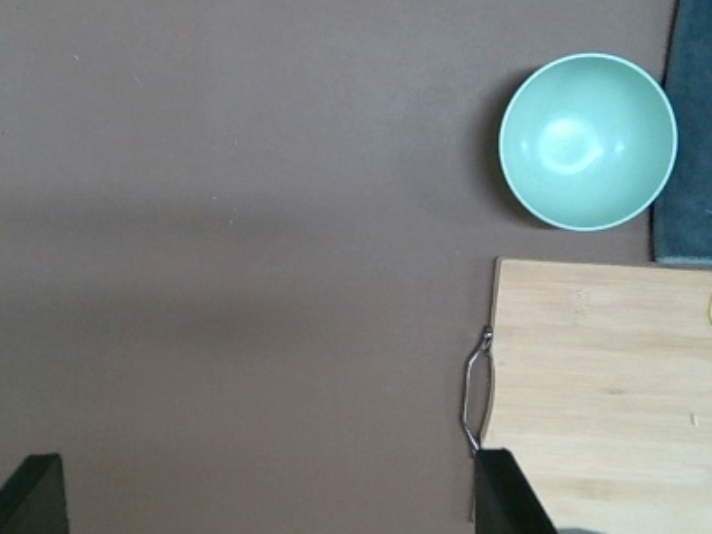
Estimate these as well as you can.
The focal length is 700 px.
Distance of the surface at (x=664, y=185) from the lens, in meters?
0.587 meters
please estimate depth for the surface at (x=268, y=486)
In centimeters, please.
62.1 centimeters
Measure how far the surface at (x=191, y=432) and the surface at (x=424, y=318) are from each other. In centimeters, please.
22.6 centimeters
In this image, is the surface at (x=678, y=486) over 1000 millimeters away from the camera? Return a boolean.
false
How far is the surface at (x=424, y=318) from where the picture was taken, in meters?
0.598 meters
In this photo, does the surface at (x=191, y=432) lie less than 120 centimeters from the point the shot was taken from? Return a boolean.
true
